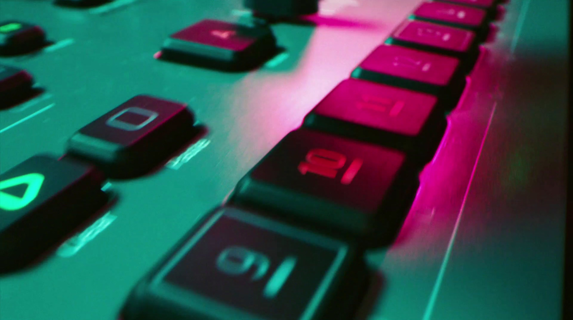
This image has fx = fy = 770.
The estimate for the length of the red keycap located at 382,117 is 1.3 centimetres.
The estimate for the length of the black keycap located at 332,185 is 1.4 centimetres.
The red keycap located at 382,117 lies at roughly 7.8 centimetres from the camera.
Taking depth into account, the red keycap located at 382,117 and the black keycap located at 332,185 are 1.4 centimetres apart.
